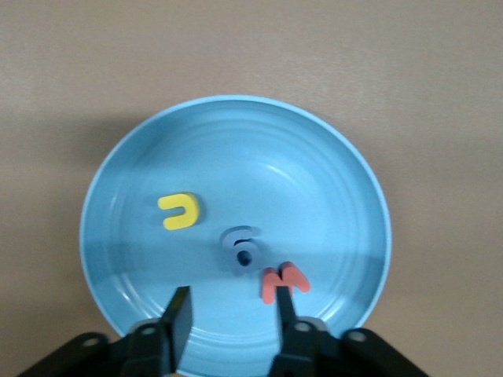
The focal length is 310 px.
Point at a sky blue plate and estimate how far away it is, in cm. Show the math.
Position in the image: (314, 181)
Edge pixels: (97, 303), (367, 164)
Span in the image = √((367 - 97)² + (303 - 164)²) = 304 px
Real span ≈ 19.4 cm
Distance = focal length · real span / span in the image = 310 · 19.4 / 304 = 19.8 cm
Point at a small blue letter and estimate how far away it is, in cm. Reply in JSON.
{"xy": [242, 249], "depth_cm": 20.8}
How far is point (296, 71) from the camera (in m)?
0.192
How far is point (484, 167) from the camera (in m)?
0.205
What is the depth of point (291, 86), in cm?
19.4
